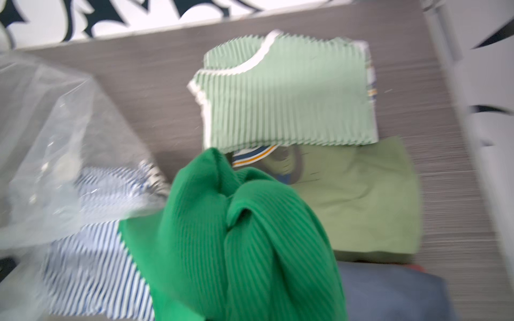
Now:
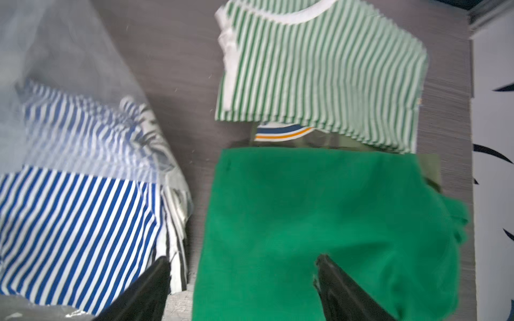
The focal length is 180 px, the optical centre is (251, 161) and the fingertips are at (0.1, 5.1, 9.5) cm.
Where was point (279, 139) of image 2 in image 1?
[251, 161]
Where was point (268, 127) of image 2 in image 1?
[241, 154]
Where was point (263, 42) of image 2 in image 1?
[227, 92]
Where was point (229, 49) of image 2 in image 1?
[203, 105]
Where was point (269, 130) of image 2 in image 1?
[242, 156]
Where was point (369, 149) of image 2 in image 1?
[335, 148]
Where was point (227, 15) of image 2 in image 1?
[196, 83]
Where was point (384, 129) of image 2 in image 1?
[340, 129]
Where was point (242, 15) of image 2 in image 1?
[207, 78]
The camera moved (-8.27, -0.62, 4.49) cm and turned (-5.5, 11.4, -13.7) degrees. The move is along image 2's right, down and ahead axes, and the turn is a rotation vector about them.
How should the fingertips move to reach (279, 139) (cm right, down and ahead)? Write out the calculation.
Same point in image 1: (251, 161)
Lens distortion: small
With the camera's turn undone = (251, 161) rotated by (5.5, -11.4, 13.7) degrees = (217, 139)
Parallax in x = 217 − 279 = -62 px
Pixels from centre = 217 − 251 = -34 px
Depth = (focal length × move right − pixels from centre × move ahead) ÷ parallax = (180 × (-8.27) − (-34) × 4.49) ÷ (-62) = (-1488.6 − (-152.66)) ÷ (-62) = -1335.94 ÷ (-62) = 21.5 cm
Right of the camera ≈ 3.3 cm
Down from the camera ≈ -2.4 cm
Offset = (right, down, depth) − fingertips = (3.3, -2.4, 21.5) − (0.1, 5.1, 9.5) = (3.2, -7.5, 12.0) cm
Between the fingers? no
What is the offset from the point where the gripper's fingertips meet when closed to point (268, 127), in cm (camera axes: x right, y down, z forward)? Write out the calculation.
Same point in image 1: (241, 154)
Lens distortion: small
With the camera's turn undone = (241, 154) rotated by (5.5, -11.4, 13.7) degrees = (208, 130)
Parallax in x = 208 − 268 = -60 px
Pixels from centre = 208 − 251 = -43 px
Depth = (focal length × move right − pixels from centre × move ahead) ÷ parallax = (180 × (-8.27) − (-43) × 4.49) ÷ (-60) = (-1488.6 − (-193.07)) ÷ (-60) = -1295.53 ÷ (-60) = 21.6 cm
Right of the camera ≈ 2.0 cm
Down from the camera ≈ -3.7 cm
Offset = (right, down, depth) − fingertips = (2.0, -3.7, 21.6) − (0.1, 5.1, 9.5) = (1.9, -8.8, 12.1) cm
Between the fingers? no
